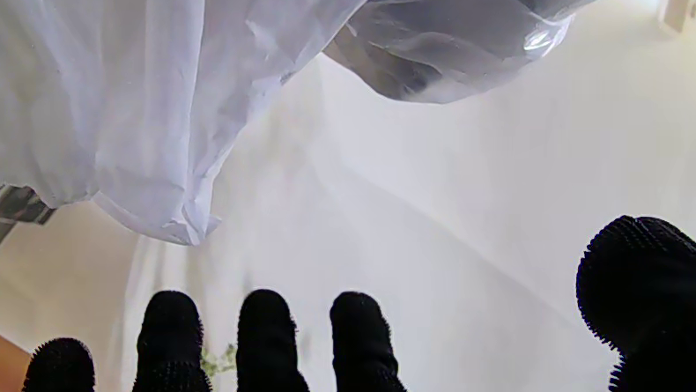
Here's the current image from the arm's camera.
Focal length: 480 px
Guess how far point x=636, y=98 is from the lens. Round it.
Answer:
About 0.50 m.
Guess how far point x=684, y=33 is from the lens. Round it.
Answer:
About 0.52 m.
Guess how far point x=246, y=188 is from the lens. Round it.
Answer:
About 0.38 m.
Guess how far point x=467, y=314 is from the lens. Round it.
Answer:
About 0.41 m.
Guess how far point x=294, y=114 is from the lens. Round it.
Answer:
About 0.40 m.
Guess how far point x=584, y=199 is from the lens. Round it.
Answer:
About 0.46 m.
